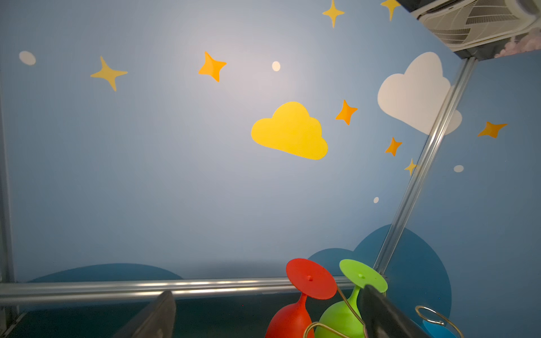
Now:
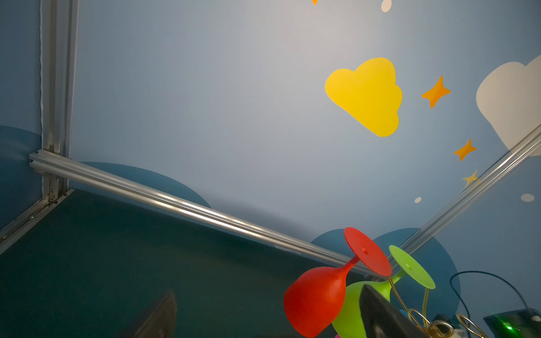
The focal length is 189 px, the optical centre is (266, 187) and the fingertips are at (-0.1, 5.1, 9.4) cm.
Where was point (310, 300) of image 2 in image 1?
out of view
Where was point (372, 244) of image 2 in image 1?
[319, 268]
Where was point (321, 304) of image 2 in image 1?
out of view
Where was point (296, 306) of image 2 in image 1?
out of view
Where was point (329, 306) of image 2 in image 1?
out of view
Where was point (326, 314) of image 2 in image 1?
out of view
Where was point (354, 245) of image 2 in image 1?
[296, 277]
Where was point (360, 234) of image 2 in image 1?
[305, 262]
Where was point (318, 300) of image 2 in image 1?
out of view
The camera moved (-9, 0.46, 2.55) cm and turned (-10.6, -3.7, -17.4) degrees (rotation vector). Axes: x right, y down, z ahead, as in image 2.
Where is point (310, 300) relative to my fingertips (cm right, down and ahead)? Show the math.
Same point in image 1: out of view, so can't triangulate
Estimated depth: about 28.5 cm
Right of the camera: about 6.7 cm
Down from the camera: about 15.7 cm
From the fingertips = (right, down, depth) - fingertips = (6.7, 15.7, 28.5) - (-0.1, 5.1, 9.4) = (6.8, 10.6, 19.1) cm
Would closing now pinch that exact spot? no
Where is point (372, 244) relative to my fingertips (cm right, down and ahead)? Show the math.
Same point in image 1: (319, 268)
Lens distortion: small
Corrected for the turn = (319, 268) rotated by (10.6, 3.7, 17.4) degrees = (308, 244)
Shift in x = 308 - 372 = -64 px
Pixels from centre = 308 - 266 = 42 px
Depth = (focal length * move right - pixels from centre * move ahead) / shift = (189 * (-9) - 42 * 2.55) / (-64) = (-1701 - 107.1) / (-64) = -1808.1 / (-64) = 28.3 cm
Right of the camera: about 15.8 cm
Down from the camera: about 7.9 cm
From the fingertips = (right, down, depth) - fingertips = (15.8, 7.9, 28.3) - (-0.1, 5.1, 9.4) = (15.9, 2.8, 18.9) cm
Would closing now pinch that exact spot? no
